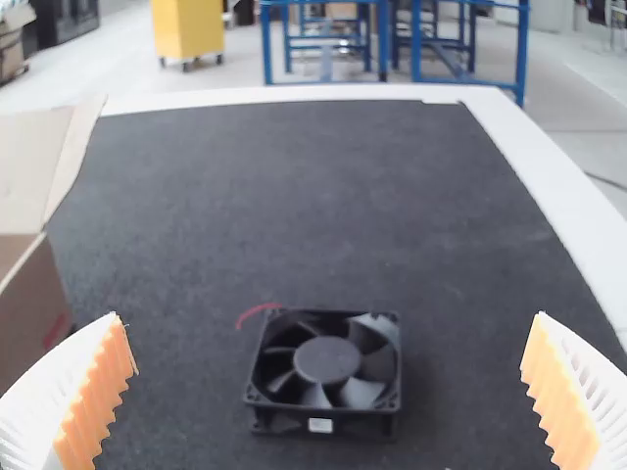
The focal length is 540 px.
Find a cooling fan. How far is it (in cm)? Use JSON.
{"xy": [325, 376], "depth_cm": 32.1}
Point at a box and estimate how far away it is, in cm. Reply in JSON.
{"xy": [42, 142], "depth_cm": 40.3}
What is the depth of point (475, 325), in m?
0.406
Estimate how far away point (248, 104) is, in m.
0.931
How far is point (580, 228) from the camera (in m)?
0.540
